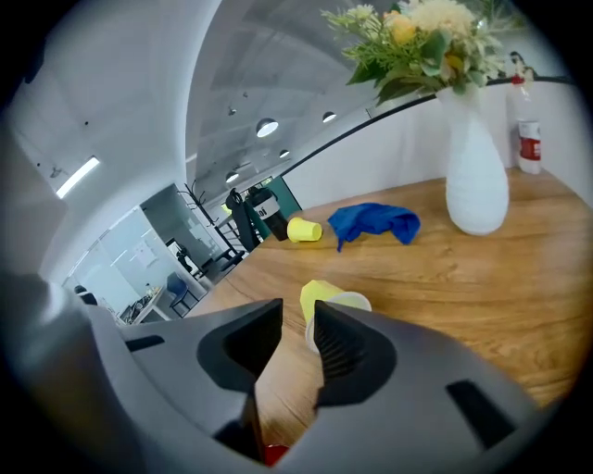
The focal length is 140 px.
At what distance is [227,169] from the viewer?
4.762m

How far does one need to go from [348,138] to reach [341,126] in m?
5.473

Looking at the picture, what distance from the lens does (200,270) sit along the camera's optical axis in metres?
4.007

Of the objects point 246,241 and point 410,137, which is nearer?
point 410,137

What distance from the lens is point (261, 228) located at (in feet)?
4.076

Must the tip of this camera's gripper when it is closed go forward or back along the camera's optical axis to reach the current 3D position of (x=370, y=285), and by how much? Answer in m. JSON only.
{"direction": "forward", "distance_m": 0.077}

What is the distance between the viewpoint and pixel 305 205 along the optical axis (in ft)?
2.377

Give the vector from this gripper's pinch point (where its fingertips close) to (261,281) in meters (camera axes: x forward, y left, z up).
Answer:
(0.239, 0.088, -0.071)

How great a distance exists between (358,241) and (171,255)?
11.033 ft

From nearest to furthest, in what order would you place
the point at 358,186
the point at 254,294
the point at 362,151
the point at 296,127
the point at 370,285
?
the point at 370,285 < the point at 254,294 < the point at 362,151 < the point at 358,186 < the point at 296,127

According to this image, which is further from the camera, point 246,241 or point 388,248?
point 246,241

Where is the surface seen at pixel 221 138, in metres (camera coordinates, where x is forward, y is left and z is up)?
(3.155, 2.124, 2.676)

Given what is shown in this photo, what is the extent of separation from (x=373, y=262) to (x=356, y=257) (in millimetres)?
37

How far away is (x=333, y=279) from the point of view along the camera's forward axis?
0.767ft

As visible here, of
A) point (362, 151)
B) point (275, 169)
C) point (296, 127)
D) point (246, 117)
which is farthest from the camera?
point (275, 169)

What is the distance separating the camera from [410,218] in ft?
0.671

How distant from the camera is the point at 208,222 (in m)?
2.686

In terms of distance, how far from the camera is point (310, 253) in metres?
0.341

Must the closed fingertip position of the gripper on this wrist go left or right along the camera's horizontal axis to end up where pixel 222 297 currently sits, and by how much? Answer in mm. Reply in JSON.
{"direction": "left", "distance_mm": 226}

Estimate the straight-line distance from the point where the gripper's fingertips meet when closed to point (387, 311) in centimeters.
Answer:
12.6

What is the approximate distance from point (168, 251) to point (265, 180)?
178.31 inches

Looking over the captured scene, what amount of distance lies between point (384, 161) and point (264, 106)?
422.2 centimetres

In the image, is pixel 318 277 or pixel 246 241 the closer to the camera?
pixel 318 277

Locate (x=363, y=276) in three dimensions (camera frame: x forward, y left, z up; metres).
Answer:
(0.204, -0.103, -0.066)

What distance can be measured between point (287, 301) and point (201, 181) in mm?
5587

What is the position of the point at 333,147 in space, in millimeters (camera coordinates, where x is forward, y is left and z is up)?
(439, -123, 306)

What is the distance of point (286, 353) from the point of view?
157 mm
